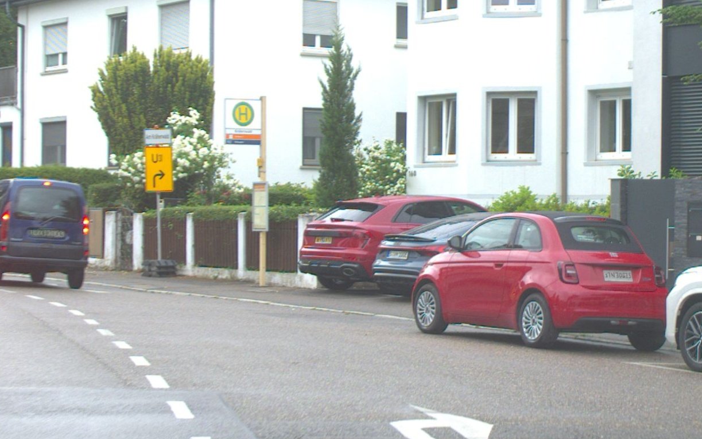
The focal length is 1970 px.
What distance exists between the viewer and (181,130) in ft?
128

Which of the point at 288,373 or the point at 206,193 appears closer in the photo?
the point at 288,373

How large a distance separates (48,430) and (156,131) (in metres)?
31.5

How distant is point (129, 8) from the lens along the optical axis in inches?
2153

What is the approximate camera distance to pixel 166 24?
52.7 metres

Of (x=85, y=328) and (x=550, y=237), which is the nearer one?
(x=85, y=328)

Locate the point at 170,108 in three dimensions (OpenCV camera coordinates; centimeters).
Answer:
(-389, -237, 4247)

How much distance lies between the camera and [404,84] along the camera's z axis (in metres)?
52.2

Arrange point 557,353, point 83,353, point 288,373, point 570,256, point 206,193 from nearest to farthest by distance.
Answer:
point 288,373 < point 83,353 < point 557,353 < point 570,256 < point 206,193

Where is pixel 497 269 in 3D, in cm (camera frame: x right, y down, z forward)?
(169, 58, 2269)

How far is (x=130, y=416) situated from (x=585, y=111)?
1175 inches

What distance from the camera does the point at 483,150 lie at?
41.4 metres

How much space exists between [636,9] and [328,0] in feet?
43.4

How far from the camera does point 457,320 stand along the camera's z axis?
77.3 ft

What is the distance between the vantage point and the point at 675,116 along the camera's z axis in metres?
38.3

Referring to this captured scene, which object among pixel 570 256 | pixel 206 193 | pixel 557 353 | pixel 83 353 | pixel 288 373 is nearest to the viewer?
pixel 288 373

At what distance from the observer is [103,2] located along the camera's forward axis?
55.8 meters

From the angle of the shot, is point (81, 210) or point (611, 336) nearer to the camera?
point (611, 336)

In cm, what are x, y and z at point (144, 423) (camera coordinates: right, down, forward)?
(-121, 119, 1149)

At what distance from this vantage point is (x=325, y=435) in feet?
37.1

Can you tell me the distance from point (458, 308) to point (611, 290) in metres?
2.65

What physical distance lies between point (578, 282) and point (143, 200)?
73.9ft

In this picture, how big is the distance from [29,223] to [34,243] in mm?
352
